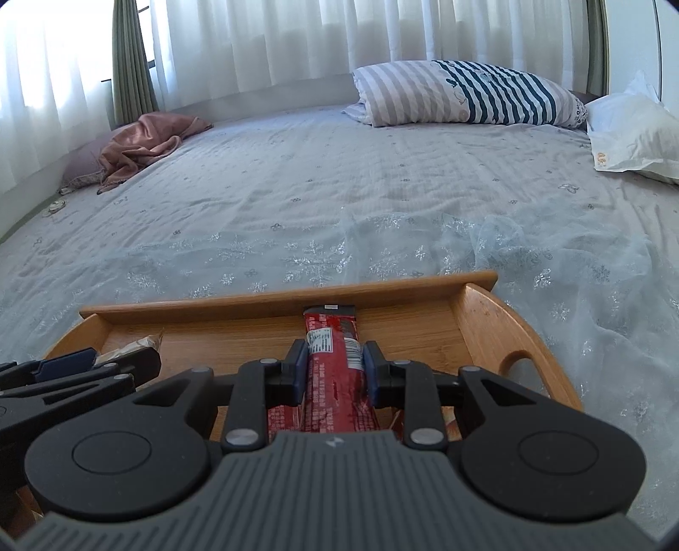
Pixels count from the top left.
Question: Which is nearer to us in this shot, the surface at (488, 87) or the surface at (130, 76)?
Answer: Of the surface at (488, 87) and the surface at (130, 76), nearest the camera position is the surface at (488, 87).

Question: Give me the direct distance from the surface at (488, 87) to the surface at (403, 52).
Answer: The distance from the surface at (488, 87) to the surface at (403, 52) is 47.2 cm.

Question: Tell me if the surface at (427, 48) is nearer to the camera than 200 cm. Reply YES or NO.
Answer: YES

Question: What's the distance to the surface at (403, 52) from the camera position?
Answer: The surface at (403, 52) has a depth from the camera of 111.6 cm.

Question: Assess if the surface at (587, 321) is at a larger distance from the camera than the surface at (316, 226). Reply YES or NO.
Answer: NO

